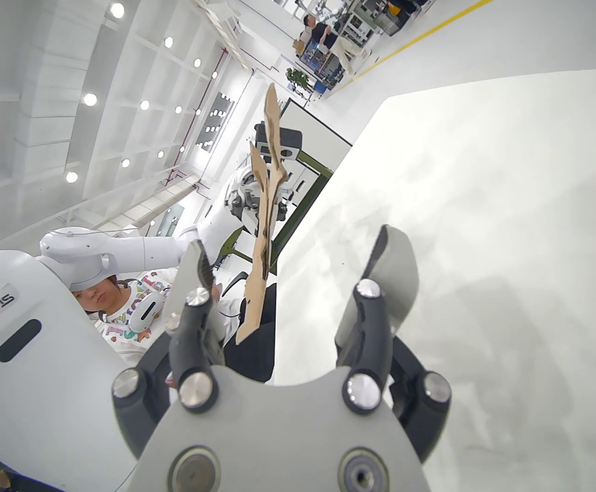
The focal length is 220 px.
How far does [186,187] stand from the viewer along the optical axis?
6.343m

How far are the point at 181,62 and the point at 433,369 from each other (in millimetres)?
6711

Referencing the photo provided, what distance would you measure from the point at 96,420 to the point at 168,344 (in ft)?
1.460

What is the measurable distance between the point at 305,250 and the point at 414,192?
330 millimetres

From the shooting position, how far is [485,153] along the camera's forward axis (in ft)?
0.787

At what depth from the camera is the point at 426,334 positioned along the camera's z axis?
21.0 cm

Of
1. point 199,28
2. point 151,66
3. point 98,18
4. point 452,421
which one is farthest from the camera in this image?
point 199,28

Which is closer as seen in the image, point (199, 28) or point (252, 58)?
point (199, 28)

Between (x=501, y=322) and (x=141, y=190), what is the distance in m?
7.132

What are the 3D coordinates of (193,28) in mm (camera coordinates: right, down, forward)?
(-2204, -4516, 4582)

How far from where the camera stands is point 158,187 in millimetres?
6153

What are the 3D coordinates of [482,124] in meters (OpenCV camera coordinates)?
(0.237, -0.137, 0.261)

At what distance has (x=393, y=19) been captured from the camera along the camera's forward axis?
2.389m

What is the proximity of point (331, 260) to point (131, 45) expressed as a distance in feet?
18.147

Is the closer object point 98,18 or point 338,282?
point 338,282

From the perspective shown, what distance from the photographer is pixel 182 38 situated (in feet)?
14.735

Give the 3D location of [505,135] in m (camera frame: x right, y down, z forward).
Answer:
(0.234, -0.108, 0.226)

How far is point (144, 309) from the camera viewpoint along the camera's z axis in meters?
0.799

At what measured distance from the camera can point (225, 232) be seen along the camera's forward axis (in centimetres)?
57.8

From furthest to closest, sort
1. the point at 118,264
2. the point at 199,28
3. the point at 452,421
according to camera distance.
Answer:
1. the point at 199,28
2. the point at 118,264
3. the point at 452,421

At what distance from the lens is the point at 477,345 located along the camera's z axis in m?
0.167

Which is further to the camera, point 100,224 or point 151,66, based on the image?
point 100,224

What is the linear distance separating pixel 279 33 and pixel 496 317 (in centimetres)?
608.8
